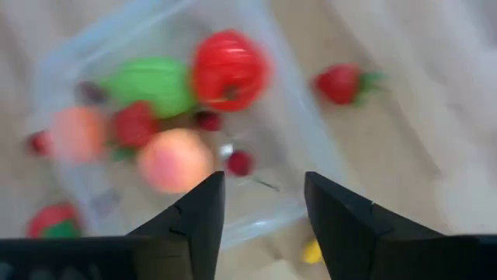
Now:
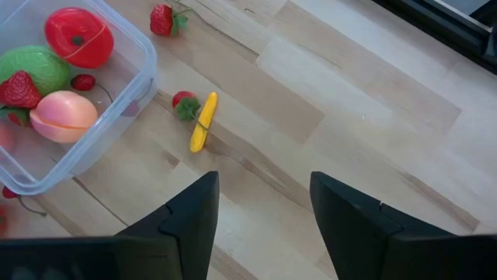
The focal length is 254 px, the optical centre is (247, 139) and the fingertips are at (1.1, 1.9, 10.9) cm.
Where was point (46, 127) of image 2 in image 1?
[153, 175]
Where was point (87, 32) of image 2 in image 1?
[241, 80]
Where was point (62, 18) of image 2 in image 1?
[220, 58]
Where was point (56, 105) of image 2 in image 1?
[172, 157]
